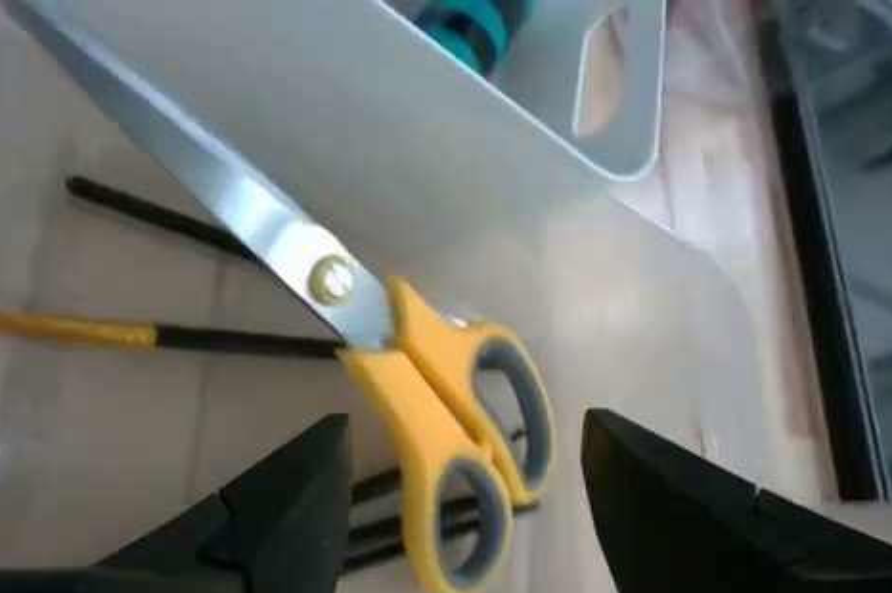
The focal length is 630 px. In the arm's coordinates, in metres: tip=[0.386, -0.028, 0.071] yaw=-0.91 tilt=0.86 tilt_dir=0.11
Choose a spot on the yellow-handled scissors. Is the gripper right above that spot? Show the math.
Yellow-handled scissors: pixel (406, 393)
Where the gripper would land: (304, 488)
Error right in the image ≈ 0.010 m
Error up in the image ≈ 0.020 m
Image right, in the arm's axes = (cos(yaw), sin(yaw)) = (cos(-0.91), sin(-0.91)) = (0.614, -0.790)
Image up, in the arm's axes = (-sin(yaw), cos(yaw)) = (0.790, 0.614)
Move = error right * image right + error up * image up = 0.010 * (0.614, -0.790) + 0.020 * (0.790, 0.614) = (0.022, 0.004) m
Target = tip + move = (0.386, -0.028) + (0.022, 0.004) = (0.408, -0.024) m
Length of the move = sqrt(0.022^2 + 0.004^2) = 0.022 m
Lined up (within 0.02 m)? 0.022 >= 0.02, so no
